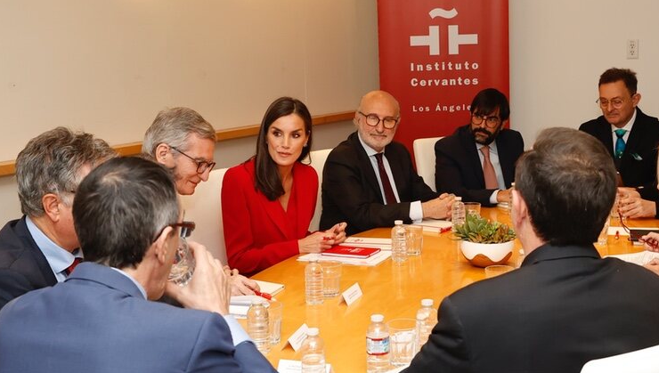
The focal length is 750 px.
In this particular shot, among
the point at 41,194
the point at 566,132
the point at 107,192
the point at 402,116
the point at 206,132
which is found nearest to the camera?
the point at 107,192

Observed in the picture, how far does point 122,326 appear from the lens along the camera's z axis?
53.7 inches

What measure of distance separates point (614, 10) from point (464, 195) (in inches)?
104

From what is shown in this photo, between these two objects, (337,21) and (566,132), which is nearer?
(566,132)

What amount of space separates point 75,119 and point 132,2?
2.81 feet

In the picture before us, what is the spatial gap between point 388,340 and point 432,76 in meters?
4.62

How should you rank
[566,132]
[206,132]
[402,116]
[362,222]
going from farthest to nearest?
[402,116], [362,222], [206,132], [566,132]

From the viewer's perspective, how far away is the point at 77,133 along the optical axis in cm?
242

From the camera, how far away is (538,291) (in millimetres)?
1621

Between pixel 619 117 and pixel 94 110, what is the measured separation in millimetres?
3383

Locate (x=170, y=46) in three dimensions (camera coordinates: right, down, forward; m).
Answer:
(-1.03, -0.91, 4.87)

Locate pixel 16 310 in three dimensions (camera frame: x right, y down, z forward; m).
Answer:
(-0.61, 0.24, 1.47)

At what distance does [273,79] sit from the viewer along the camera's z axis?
235 inches

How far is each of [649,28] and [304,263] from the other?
13.8 feet

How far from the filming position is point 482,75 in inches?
247

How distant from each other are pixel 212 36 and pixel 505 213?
243cm

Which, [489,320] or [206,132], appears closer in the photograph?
[489,320]

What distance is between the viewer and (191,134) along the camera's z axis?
3.07m

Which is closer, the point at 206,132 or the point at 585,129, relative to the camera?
the point at 206,132

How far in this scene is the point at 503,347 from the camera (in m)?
1.58

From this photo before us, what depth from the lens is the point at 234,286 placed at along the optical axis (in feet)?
8.78

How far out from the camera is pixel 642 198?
4.08 meters

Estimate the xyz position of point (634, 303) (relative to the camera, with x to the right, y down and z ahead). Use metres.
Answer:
(0.68, 0.26, 1.67)
